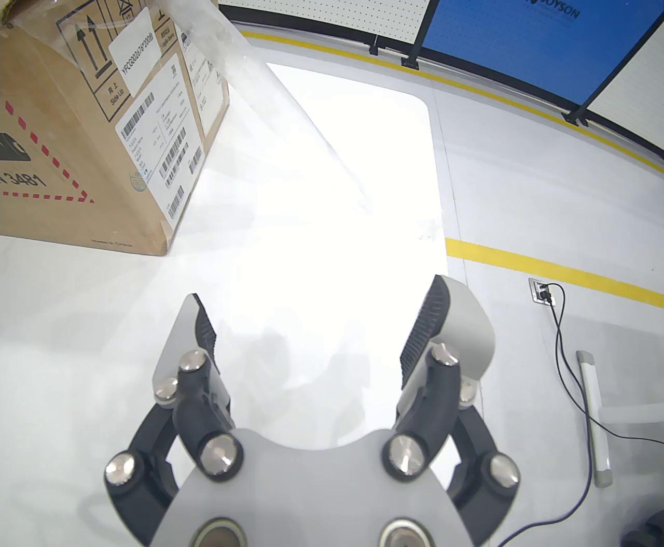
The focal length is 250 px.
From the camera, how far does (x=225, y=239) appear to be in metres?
0.23

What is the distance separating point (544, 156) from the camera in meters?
1.62

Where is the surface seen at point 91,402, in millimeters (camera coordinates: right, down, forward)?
(-160, 86, 165)

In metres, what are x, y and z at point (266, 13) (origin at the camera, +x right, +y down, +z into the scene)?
(-0.426, -1.947, 1.677)

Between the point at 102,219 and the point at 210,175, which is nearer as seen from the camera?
the point at 102,219

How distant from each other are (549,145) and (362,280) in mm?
2404

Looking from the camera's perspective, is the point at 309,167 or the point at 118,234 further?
the point at 309,167

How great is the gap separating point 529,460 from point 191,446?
3.700 feet

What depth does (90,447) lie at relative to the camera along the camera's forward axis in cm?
15.4

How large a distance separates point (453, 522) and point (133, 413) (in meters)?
0.20

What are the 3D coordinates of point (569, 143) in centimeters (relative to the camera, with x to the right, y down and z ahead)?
(192.4, -105.7, 178.3)

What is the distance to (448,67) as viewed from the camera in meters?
1.86

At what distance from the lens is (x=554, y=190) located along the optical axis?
147.1cm

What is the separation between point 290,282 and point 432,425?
172 millimetres

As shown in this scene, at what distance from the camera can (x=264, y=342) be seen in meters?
0.20

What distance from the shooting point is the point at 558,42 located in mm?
1582

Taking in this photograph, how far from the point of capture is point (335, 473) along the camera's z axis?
54mm

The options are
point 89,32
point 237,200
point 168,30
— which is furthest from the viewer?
point 237,200

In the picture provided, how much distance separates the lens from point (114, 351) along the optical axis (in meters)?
0.18

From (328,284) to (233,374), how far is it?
0.10 meters

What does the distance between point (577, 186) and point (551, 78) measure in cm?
107.7

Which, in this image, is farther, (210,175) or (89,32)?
(210,175)

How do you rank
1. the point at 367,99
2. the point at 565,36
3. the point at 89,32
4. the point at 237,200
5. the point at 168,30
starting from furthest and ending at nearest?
the point at 565,36
the point at 367,99
the point at 237,200
the point at 168,30
the point at 89,32
